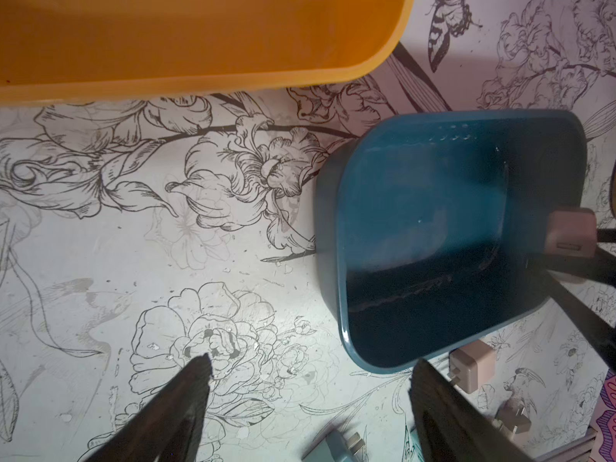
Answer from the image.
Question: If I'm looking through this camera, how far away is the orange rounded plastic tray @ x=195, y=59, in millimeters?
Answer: Maybe 160 mm.

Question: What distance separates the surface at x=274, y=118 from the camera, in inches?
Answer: It's roughly 7.3 in from the lens.

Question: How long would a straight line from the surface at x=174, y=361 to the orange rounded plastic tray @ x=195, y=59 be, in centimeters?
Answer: 19.6 cm or so.

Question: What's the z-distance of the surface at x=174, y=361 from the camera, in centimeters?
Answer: The depth is 19.7 cm.

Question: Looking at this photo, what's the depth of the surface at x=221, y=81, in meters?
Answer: Looks like 0.113 m.

